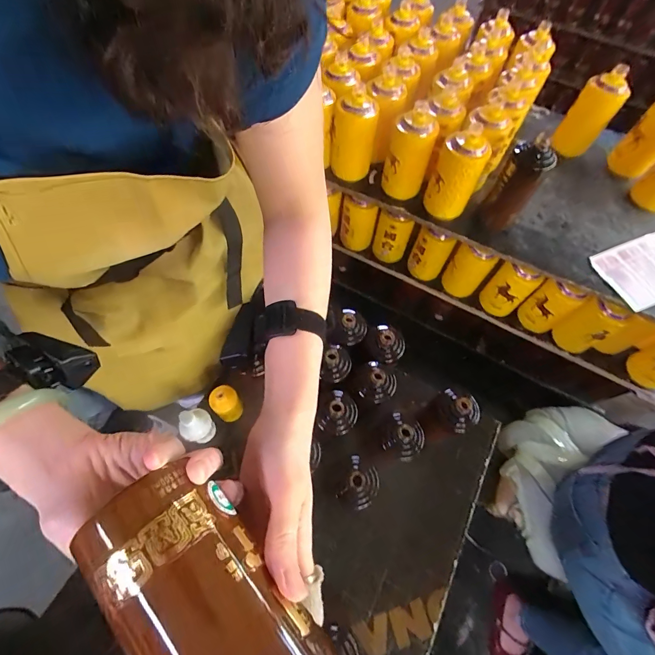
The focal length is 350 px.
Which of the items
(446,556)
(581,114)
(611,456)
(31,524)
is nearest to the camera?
(446,556)

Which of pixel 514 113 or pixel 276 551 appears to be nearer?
pixel 276 551

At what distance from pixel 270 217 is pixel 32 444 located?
0.269 m

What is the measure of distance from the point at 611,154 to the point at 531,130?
21.2 cm

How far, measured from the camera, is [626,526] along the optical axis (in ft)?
2.065

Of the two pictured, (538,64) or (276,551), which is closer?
(276,551)

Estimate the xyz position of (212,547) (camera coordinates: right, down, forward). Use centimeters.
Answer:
(-6.9, 13.1, 20.7)

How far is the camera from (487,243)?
0.786 meters

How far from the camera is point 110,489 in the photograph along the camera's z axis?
250 millimetres

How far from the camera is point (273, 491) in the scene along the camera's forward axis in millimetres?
234

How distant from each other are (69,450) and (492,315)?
36.25 inches

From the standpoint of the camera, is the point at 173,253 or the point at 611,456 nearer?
the point at 173,253

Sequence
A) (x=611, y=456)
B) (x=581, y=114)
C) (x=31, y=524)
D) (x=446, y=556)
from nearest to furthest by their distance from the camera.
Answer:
(x=446, y=556) < (x=611, y=456) < (x=581, y=114) < (x=31, y=524)

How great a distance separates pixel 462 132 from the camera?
652 millimetres

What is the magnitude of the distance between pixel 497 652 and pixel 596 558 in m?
0.625

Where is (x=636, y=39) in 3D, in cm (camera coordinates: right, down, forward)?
(159.6, -148.5, 178.7)

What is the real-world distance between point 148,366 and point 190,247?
26.7 cm

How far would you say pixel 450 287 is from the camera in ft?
3.189

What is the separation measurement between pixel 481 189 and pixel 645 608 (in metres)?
0.831

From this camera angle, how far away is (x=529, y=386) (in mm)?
1106

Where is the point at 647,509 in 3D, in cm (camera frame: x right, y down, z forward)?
(55.9, 31.9, 60.5)

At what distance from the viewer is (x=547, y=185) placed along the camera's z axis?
0.880 meters

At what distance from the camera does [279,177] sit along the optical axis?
0.316m
